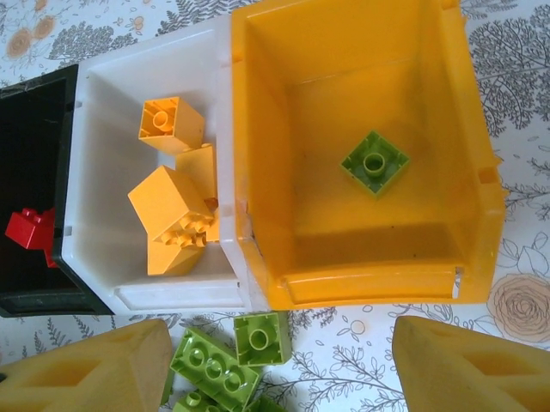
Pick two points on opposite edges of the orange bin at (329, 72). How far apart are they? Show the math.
Physical size ≈ 12.1 cm
Opposite edges: (234, 156), (489, 146)
Apparent size = sqrt((489 - 234)^2 + (156 - 146)^2) = 255 px
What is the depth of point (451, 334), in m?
0.08
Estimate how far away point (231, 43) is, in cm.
19.7
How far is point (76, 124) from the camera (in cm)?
22.8
